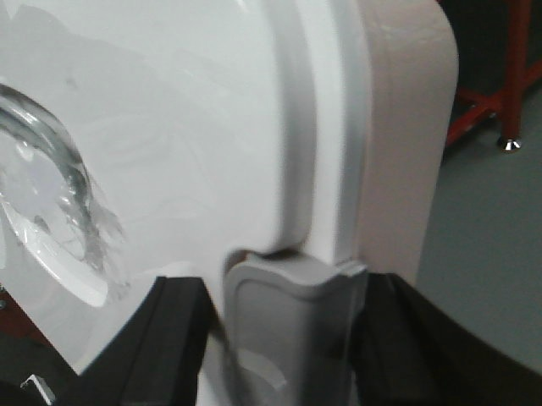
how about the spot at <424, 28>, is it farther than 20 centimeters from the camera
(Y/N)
N
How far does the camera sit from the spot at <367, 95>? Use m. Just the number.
0.089
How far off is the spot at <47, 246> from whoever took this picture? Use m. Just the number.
0.245
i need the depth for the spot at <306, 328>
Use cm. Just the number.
9.5
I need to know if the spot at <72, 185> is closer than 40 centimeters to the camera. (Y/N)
Y
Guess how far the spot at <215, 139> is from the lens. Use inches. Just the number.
4.1
